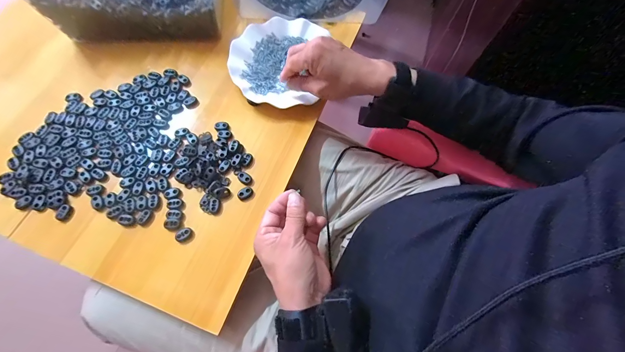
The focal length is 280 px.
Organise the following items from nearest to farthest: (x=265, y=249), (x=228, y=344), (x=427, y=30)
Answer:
(x=265, y=249) < (x=228, y=344) < (x=427, y=30)

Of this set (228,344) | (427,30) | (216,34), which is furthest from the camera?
(427,30)

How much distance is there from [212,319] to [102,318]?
5.42 inches

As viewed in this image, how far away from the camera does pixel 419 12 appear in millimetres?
1309

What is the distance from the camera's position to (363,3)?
0.603 m

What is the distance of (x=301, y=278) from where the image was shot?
281 millimetres

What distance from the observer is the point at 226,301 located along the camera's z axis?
0.358 metres

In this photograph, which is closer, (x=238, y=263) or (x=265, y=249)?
(x=265, y=249)

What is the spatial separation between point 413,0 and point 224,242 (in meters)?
1.384

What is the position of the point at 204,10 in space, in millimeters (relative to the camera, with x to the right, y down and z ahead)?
(-172, -263, 443)

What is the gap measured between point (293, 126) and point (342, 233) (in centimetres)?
18.9

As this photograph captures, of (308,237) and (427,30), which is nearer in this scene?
(308,237)

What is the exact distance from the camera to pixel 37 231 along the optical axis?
36.0 centimetres

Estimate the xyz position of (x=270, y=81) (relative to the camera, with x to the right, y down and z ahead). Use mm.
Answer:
(-69, -155, 458)

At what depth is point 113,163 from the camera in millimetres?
398

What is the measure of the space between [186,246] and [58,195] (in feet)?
0.626

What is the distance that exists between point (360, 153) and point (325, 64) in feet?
0.560

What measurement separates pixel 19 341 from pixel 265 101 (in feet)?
3.039

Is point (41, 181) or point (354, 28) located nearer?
point (41, 181)

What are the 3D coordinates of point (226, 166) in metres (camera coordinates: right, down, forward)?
(-0.124, -0.013, 0.403)

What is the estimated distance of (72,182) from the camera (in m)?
0.383

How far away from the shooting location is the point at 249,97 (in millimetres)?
433

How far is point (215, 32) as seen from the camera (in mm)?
488
